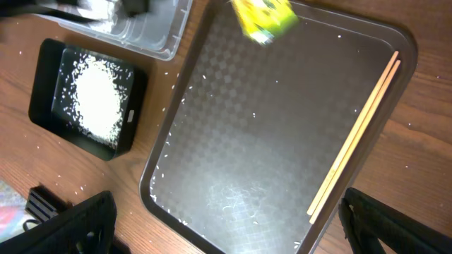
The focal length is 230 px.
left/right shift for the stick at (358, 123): Right by 18 centimetres
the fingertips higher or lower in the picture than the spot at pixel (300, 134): Lower
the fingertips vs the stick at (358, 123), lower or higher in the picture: Lower
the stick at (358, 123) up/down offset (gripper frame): Down by 5 centimetres
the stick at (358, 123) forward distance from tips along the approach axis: 21 centimetres
